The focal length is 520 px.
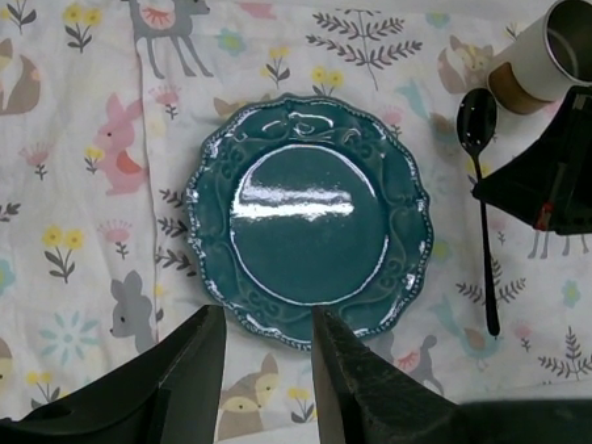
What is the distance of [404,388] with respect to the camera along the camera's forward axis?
3.29 inches

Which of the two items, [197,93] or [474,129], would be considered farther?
[474,129]

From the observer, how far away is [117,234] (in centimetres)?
37.3

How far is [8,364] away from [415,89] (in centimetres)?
39.7

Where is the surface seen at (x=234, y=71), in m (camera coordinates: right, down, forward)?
(-0.050, -0.122, 0.425)

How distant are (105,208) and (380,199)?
0.22 meters

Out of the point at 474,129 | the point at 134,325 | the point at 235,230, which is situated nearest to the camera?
the point at 134,325

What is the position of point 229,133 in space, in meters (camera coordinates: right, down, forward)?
(-0.051, -0.067, 0.396)

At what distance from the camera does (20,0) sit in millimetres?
385

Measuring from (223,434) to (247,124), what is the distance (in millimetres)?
235

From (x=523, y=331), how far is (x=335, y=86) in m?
0.28

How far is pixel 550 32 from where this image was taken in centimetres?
46.8

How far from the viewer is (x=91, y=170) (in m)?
0.38

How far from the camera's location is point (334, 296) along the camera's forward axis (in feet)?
1.34

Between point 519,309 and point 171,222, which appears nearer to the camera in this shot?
point 171,222

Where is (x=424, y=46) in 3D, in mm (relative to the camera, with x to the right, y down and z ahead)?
(119, -161, 488)

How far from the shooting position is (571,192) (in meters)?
0.35

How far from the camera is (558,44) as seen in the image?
472 mm

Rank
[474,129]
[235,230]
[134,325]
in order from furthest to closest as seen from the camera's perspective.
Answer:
[474,129], [235,230], [134,325]

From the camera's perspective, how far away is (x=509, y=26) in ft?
1.72

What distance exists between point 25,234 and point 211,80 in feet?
0.60

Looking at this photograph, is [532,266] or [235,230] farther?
[532,266]

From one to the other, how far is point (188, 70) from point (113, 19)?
0.07m
